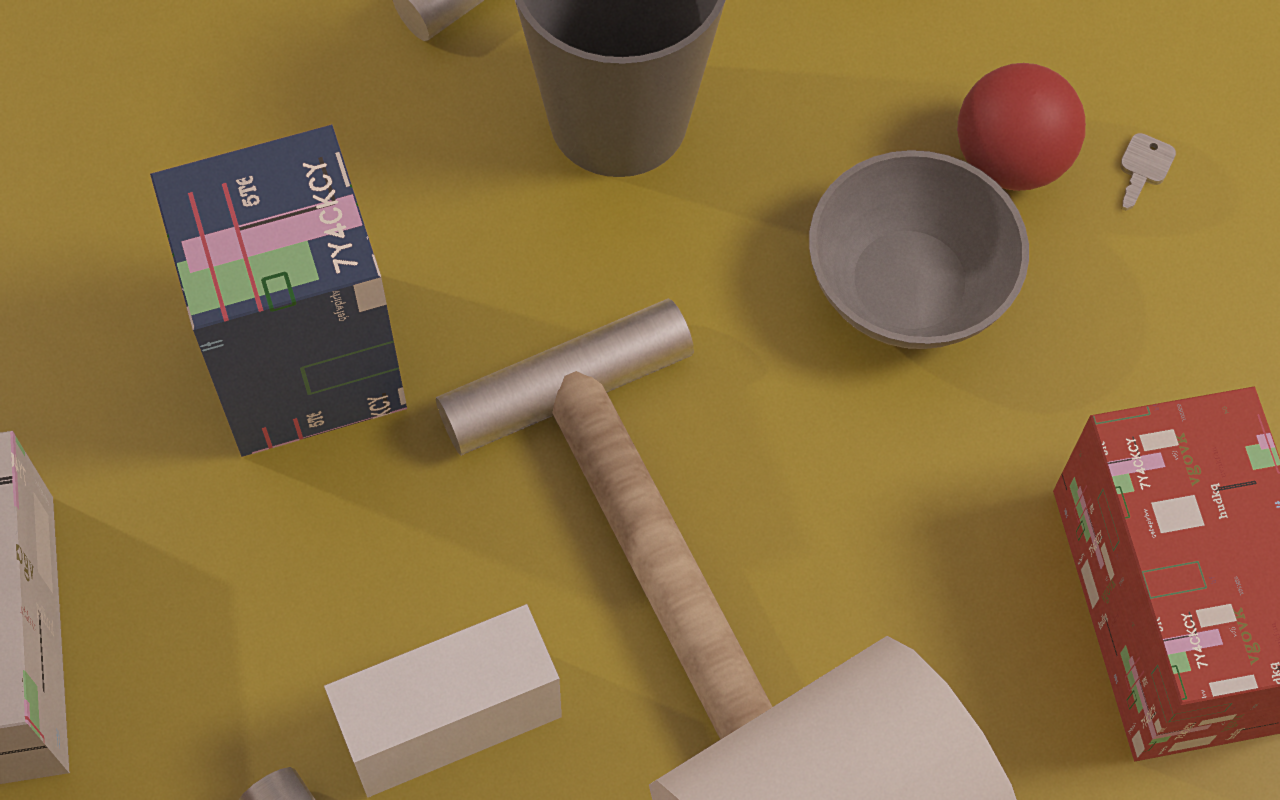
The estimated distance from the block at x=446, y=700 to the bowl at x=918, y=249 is 30.5 cm.
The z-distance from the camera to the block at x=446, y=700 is 82.5 cm.
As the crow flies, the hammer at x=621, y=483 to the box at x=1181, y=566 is 22.7 cm.
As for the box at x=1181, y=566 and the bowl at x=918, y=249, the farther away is the bowl.
